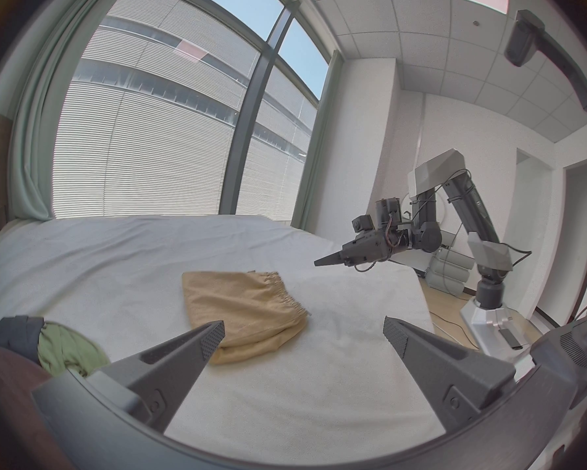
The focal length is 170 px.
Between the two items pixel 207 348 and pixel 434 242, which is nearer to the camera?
pixel 207 348

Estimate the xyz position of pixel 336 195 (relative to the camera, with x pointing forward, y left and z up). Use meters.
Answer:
(2.081, -0.541, 0.502)

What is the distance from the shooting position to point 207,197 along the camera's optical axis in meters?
1.350

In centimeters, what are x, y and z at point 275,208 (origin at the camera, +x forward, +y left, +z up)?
(196.9, 21.1, 31.3)

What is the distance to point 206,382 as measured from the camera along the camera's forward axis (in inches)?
7.17

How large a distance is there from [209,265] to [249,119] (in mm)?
1314

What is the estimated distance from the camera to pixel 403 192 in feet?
7.416

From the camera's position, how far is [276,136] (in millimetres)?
1641

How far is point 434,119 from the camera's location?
185.3 centimetres

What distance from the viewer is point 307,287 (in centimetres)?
52.8

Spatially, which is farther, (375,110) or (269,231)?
(375,110)

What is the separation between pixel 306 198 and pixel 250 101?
4.210ft

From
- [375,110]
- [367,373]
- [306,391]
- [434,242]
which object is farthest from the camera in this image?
[375,110]

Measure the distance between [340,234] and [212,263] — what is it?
1807 millimetres

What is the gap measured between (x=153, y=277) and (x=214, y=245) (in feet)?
1.089

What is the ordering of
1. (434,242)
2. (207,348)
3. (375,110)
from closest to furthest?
(207,348), (434,242), (375,110)

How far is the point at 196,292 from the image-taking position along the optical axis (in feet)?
1.045

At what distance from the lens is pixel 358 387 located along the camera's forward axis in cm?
21.5

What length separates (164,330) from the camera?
23.8cm

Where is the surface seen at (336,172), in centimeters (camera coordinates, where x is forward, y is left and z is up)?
(204.4, -53.6, 79.1)

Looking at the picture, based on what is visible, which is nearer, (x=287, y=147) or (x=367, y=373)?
(x=367, y=373)

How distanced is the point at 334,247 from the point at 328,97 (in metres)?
2.055

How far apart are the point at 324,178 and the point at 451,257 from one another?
1.999m
